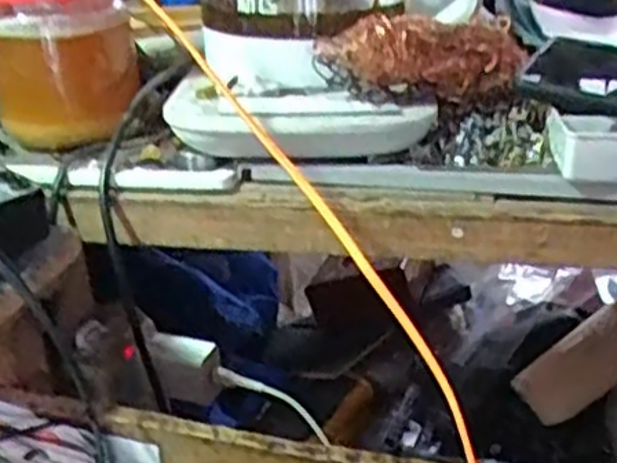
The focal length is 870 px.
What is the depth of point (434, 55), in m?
0.516
